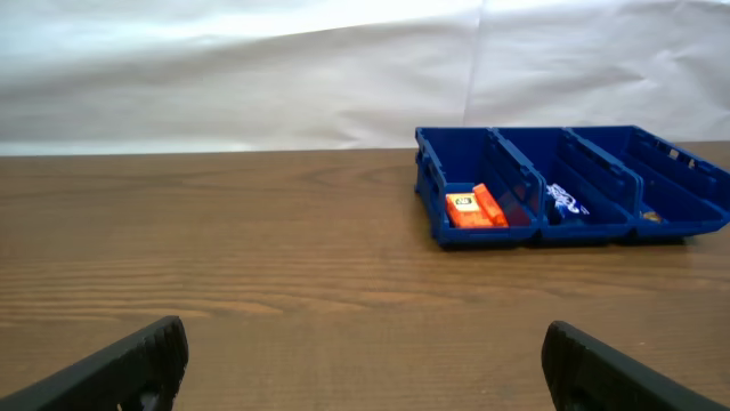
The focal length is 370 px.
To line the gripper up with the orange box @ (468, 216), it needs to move 0.099 meters right.
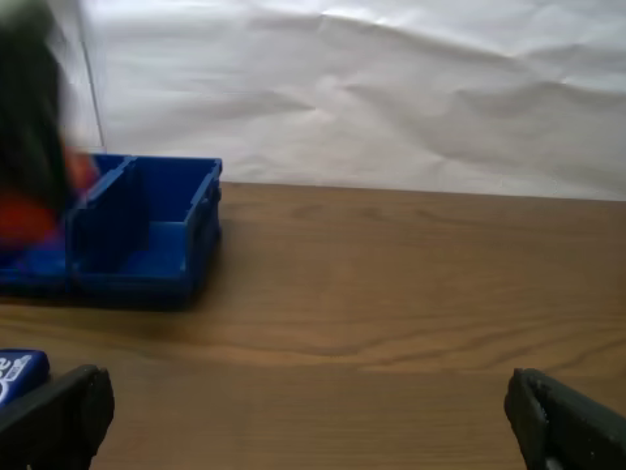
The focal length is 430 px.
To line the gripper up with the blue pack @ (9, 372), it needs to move 0.196 meters left.
